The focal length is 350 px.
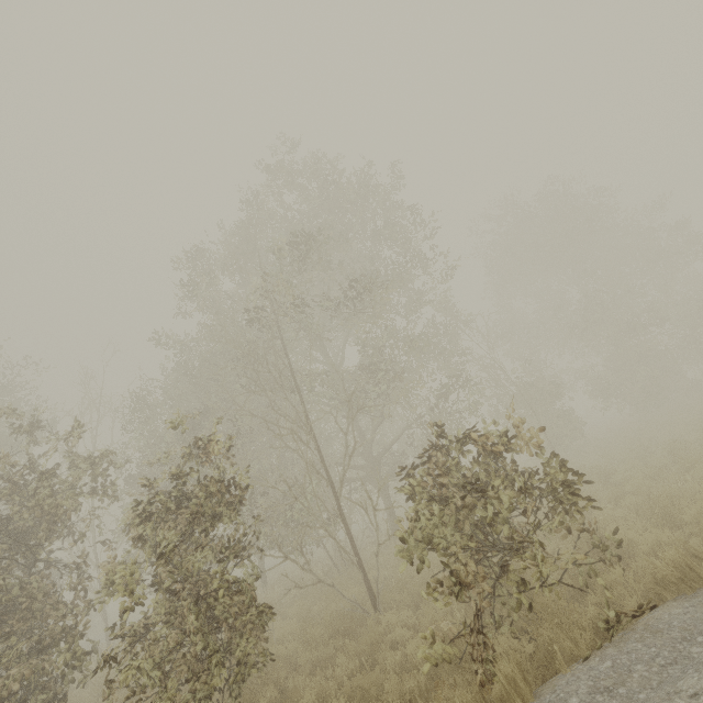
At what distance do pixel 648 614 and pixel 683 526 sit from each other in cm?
346

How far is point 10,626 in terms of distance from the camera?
22.3 ft

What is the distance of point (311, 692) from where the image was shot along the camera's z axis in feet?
18.5

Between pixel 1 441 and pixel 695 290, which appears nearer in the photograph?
pixel 1 441

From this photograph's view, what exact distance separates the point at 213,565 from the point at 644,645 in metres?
17.3

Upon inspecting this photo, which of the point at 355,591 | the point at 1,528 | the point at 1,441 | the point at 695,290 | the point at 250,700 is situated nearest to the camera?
the point at 250,700

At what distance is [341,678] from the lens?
602 cm

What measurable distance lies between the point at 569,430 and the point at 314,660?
18.5 m

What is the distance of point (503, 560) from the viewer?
5223 mm

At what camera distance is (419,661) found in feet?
18.2

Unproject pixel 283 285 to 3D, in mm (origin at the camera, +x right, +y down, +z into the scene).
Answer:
(-1991, -1959, 10359)

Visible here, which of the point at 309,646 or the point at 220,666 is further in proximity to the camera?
the point at 309,646

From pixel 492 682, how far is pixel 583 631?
4.50 ft

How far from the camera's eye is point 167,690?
487 centimetres

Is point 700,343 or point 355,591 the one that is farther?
point 700,343

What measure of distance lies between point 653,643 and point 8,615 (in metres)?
10.9

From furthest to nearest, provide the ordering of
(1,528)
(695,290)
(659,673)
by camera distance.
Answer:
(695,290) → (1,528) → (659,673)

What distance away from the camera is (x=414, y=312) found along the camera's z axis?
16359mm

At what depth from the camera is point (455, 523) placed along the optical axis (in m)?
5.50

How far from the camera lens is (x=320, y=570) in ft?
47.8

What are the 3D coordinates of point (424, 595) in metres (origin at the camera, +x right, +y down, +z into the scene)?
(0.96, 3.21, 4.61)

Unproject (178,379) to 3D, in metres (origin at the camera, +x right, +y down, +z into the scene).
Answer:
(-8.87, 1.44, 18.02)

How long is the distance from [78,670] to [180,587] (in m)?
4.05
